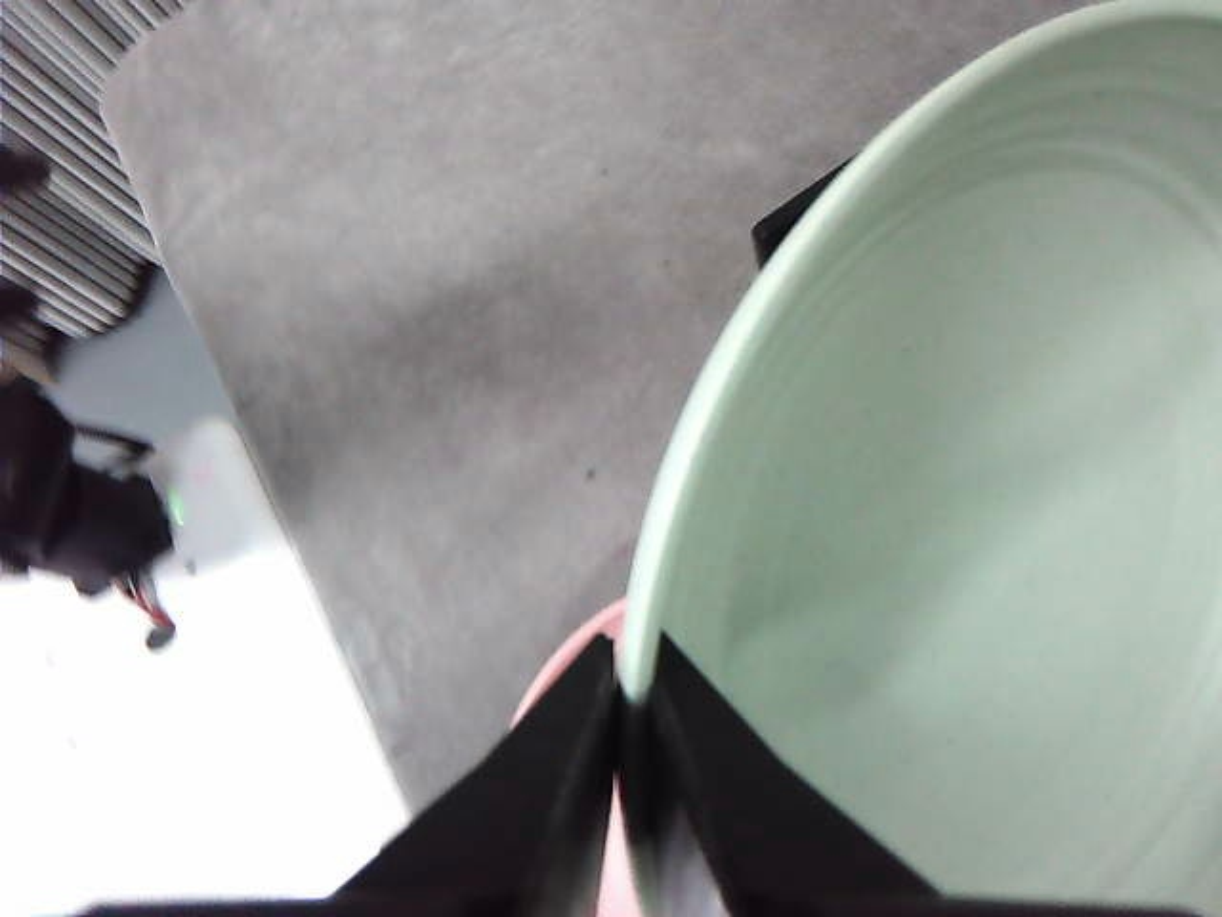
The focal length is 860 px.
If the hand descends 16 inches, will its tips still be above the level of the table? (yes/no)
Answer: No.
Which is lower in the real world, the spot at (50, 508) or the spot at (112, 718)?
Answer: spot at (112, 718)
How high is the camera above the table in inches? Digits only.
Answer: 15.3
